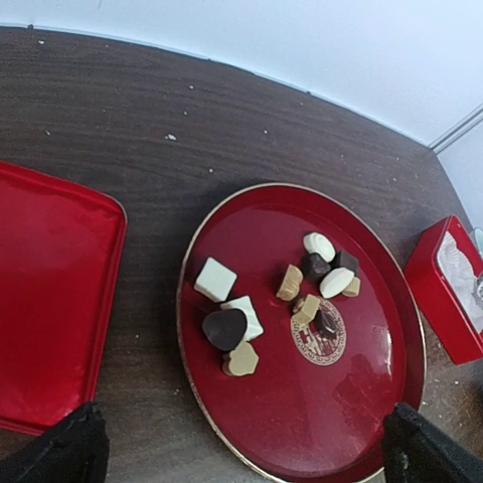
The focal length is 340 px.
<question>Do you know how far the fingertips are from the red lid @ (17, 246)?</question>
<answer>Something like 213 millimetres.</answer>
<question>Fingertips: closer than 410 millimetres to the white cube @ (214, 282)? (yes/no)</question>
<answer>Yes</answer>
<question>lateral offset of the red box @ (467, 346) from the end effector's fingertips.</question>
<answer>My estimate is 317 millimetres to the right.</answer>
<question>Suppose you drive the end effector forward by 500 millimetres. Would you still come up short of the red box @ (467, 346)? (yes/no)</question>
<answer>No</answer>
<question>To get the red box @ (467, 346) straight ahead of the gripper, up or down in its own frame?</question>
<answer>In the tool frame, the vertical direction toward the red box @ (467, 346) is down.</answer>
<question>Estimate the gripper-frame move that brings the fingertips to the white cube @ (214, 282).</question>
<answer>Move the gripper 24 millimetres to the left, 43 millimetres down and 167 millimetres forward.</answer>
